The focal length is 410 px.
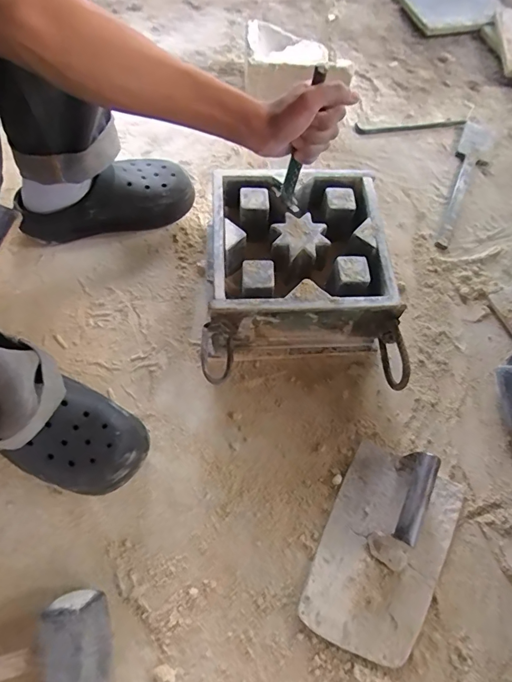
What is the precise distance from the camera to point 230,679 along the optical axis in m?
0.454

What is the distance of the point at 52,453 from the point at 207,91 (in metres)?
0.432

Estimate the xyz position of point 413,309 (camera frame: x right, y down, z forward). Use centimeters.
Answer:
(25.0, -5.0, 64.8)

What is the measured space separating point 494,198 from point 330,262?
41.0 centimetres

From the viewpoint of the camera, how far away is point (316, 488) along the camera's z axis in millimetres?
527

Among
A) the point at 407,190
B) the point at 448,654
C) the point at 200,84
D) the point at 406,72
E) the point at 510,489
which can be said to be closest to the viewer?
the point at 200,84

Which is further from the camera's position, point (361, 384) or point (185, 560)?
point (361, 384)

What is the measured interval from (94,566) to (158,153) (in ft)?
2.225

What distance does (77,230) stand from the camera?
0.631 metres

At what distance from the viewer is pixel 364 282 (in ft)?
1.678

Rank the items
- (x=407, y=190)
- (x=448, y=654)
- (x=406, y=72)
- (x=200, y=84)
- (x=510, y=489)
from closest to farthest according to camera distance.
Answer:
(x=200, y=84) → (x=448, y=654) → (x=510, y=489) → (x=407, y=190) → (x=406, y=72)

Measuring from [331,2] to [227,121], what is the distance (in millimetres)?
809

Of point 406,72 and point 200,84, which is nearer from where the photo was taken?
point 200,84

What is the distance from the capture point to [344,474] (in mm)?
533

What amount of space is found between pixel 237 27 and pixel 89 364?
86.0 cm

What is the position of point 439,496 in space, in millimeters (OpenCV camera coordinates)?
(234, 199, 522)

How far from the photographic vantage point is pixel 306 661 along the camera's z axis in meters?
0.454

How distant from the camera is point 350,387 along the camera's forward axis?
587mm

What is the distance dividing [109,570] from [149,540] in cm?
5.6

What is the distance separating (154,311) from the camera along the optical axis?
2.040 ft

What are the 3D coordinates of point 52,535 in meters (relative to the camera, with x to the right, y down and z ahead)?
(-0.252, 0.241, 0.505)

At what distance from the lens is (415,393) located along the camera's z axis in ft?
1.926
